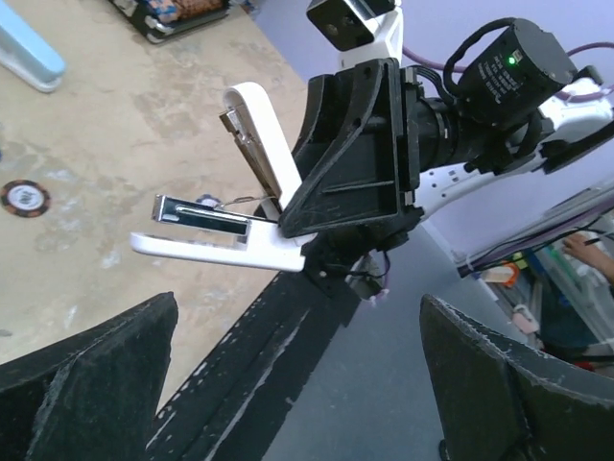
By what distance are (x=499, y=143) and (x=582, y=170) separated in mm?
494

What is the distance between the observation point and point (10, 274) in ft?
1.181

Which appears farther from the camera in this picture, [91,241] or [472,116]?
[91,241]

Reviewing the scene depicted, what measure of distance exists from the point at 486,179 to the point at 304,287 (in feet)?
0.948

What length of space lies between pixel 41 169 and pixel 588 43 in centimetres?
77.7

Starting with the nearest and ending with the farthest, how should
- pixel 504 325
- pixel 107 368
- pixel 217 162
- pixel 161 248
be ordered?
pixel 107 368 < pixel 161 248 < pixel 217 162 < pixel 504 325

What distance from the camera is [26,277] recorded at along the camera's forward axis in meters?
0.366

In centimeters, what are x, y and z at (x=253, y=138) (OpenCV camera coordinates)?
(-3.0, -5.2, 23.8)

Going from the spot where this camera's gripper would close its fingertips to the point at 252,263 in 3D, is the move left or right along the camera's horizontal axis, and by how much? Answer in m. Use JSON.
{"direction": "left", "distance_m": 0.028}

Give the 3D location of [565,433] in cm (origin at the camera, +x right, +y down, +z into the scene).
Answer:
(4.0, 3.1, 6.1)

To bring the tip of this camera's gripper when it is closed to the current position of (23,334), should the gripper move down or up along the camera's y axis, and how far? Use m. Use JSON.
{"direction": "down", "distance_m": 0.061}

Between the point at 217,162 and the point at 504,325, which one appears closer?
the point at 217,162

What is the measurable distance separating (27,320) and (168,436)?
0.521ft

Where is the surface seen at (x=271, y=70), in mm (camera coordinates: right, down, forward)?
(-65, -300, 777)

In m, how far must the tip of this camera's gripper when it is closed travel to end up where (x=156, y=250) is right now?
0.098

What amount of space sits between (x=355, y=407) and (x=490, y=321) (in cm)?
47.9

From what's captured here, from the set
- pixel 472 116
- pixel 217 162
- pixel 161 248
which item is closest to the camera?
pixel 161 248

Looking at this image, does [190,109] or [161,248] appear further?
[190,109]

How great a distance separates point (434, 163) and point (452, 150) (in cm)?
1.9

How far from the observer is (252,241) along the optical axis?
0.239 meters

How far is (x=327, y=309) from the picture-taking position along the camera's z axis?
0.571 metres

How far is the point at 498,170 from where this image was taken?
0.375m

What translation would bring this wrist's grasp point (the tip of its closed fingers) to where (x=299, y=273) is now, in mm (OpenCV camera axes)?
(-6, 34, 426)

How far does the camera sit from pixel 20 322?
1.145ft

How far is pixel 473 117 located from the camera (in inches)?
11.91

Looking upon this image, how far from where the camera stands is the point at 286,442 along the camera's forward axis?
0.442 m

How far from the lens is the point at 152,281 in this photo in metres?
0.438
